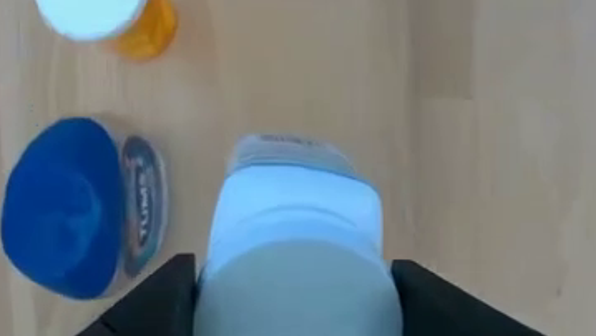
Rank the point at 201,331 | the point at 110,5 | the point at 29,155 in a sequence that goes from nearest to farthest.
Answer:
1. the point at 201,331
2. the point at 29,155
3. the point at 110,5

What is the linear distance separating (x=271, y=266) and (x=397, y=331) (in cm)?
2.5

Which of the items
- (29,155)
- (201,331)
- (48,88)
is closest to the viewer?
(201,331)

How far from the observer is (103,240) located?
189 millimetres

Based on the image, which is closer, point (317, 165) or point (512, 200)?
point (317, 165)

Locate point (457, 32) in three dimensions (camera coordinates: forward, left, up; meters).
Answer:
(0.314, -0.089, 0.076)

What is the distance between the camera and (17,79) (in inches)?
12.52

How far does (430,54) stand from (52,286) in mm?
233

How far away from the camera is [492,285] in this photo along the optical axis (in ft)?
1.034

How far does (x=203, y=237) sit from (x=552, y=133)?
0.203 metres

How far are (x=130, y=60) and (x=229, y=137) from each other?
64 millimetres

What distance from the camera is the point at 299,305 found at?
0.319 feet

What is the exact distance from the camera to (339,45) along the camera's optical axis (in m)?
0.272

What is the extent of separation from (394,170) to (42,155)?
6.45 inches

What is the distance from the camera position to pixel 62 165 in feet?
0.603

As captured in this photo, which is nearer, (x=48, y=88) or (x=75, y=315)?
(x=48, y=88)

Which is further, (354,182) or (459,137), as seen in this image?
(459,137)

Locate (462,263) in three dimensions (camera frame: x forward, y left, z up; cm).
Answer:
(31.5, -9.4, -5.5)

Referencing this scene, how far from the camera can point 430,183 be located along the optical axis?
0.315m

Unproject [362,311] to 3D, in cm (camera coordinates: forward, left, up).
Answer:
(9.8, -1.2, -2.6)

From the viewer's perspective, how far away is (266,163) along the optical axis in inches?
4.85

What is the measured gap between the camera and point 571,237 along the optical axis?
314 millimetres
